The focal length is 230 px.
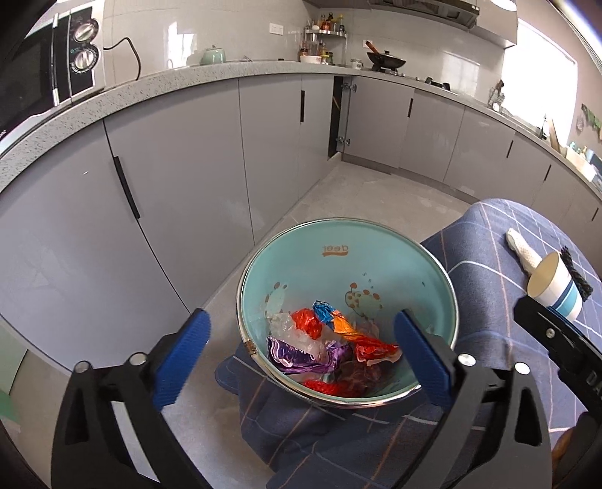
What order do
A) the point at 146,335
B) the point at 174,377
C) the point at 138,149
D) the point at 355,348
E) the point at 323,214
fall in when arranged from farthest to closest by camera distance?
the point at 323,214, the point at 146,335, the point at 138,149, the point at 355,348, the point at 174,377

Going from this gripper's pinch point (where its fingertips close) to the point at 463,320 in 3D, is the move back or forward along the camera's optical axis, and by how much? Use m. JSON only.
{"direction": "forward", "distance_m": 0.054}

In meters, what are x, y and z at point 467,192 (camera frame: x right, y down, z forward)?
(1.322, -0.434, 1.459)

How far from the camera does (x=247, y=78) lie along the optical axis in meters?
0.530

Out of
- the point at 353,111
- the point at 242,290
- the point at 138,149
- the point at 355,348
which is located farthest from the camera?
the point at 353,111

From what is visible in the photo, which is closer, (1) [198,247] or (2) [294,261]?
(2) [294,261]

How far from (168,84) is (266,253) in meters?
0.407

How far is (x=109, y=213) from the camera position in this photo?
1.129 ft

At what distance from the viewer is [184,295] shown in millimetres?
655

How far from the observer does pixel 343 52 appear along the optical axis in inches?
62.12

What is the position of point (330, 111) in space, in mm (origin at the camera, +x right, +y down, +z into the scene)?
(170, -785, 1176)

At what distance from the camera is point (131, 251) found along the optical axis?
16.80 inches

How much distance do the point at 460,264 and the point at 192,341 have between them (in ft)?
0.911

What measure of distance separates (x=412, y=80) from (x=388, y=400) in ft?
5.750

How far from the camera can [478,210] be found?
30.4 cm

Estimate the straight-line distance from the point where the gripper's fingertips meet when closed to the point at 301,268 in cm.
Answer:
19.0

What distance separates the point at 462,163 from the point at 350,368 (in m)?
1.738

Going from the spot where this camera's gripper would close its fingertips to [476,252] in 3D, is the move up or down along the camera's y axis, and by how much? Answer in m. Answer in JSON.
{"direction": "up", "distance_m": 0.028}

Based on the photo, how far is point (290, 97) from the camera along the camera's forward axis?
77.4 centimetres

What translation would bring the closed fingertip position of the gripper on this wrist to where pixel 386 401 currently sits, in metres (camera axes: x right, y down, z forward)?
(0.064, 0.080, 0.007)

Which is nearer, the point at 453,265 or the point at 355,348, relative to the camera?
the point at 453,265

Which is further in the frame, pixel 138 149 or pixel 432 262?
pixel 138 149

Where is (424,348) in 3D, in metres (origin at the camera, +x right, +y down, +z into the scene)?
(0.048, 0.039, 0.075)

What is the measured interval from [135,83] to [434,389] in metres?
0.527

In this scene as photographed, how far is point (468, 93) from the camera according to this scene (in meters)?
1.306

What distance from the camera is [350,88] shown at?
1.389 meters

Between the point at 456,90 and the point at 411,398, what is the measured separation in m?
2.323
